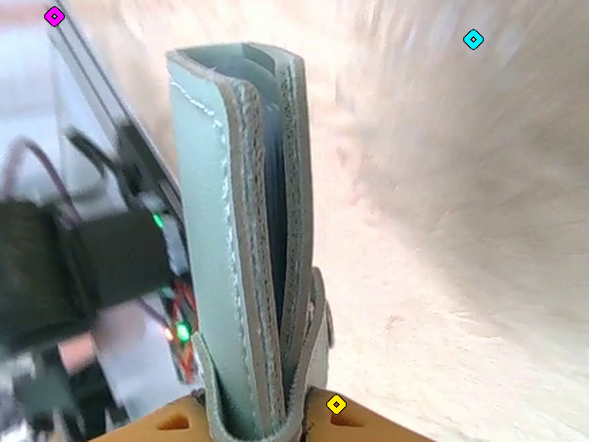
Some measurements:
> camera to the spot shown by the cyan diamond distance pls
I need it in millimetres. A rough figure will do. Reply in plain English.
140 mm or so.
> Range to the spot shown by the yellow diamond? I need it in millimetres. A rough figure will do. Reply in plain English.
Somewhere near 85 mm.
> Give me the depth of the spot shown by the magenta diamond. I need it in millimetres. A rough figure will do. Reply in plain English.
Approximately 502 mm.
